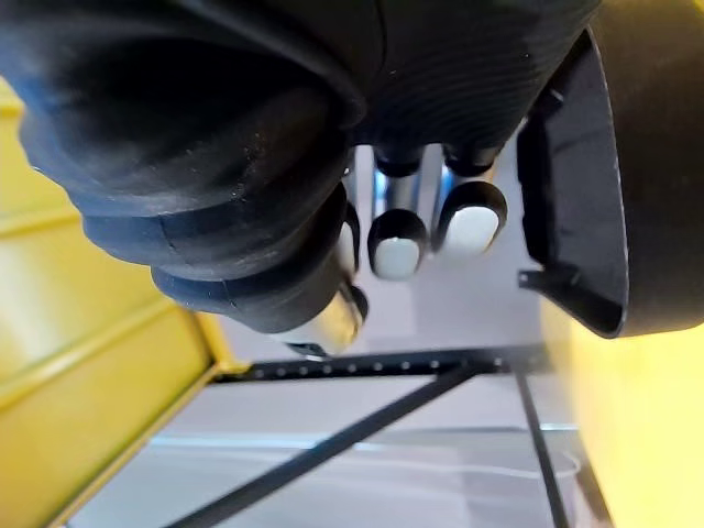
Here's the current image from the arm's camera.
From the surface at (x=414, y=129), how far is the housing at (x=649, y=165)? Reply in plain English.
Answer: The straight-line distance between the surface at (x=414, y=129) and the housing at (x=649, y=165) is 6 cm.
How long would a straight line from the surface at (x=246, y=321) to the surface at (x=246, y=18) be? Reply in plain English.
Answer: The distance from the surface at (x=246, y=321) to the surface at (x=246, y=18) is 6 cm.
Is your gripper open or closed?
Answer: It looks open
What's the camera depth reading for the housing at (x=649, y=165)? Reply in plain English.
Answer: From the viewpoint of this photo, the housing at (x=649, y=165) is 9 cm away.
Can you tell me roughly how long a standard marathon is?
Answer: A standard marathon is about 42.2 kilometers long.
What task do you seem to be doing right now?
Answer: I can't tell for sure, but my hand seems to be hanging between yellow objects without holding anything.
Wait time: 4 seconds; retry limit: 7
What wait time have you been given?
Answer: 4 seconds
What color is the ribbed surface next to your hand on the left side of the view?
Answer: Yellow
